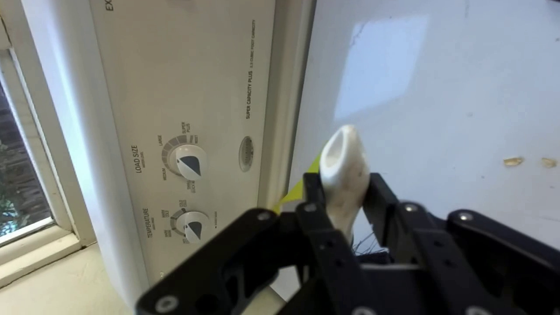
Prompt: Which one is farther, camera-wise: point (51, 73) or point (82, 218)? Tell me briefly.
Response: Point (82, 218) is the farther one.

Prompt: Which has the larger depth value, point (507, 289) or point (77, 254)? Tell me briefly.
Response: That's point (77, 254).

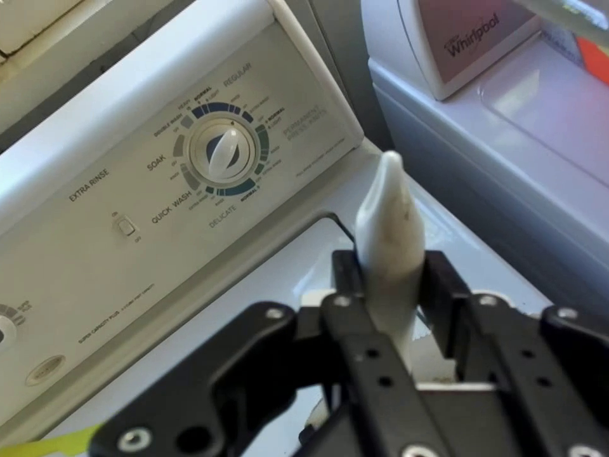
Prompt: Which one is farther, camera-wise: point (356, 73) or point (229, 149)? Tell me briefly.
Response: Point (356, 73) is the farther one.

Prompt: Which has the larger depth value, point (556, 51) or point (179, 407)? Tell me briefly.
Response: That's point (556, 51).

